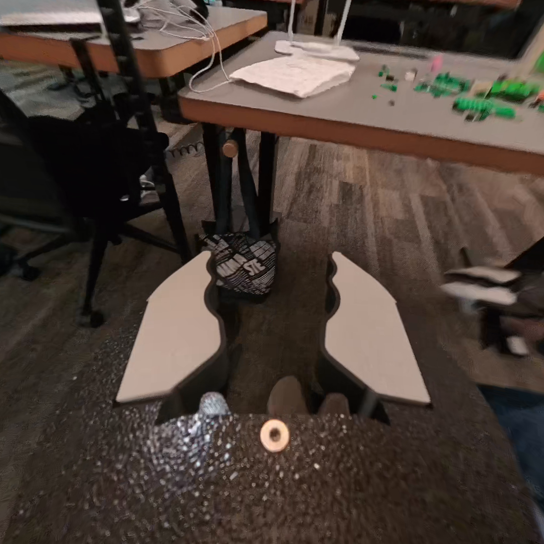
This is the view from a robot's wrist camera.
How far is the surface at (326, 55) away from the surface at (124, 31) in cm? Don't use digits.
fifty-five centimetres
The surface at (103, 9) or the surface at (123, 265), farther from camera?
the surface at (123, 265)
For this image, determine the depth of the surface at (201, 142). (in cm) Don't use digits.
one hundred seventy-six centimetres
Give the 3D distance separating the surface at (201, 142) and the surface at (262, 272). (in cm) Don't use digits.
one hundred fifty-five centimetres
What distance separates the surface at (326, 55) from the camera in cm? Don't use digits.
sixty-one centimetres
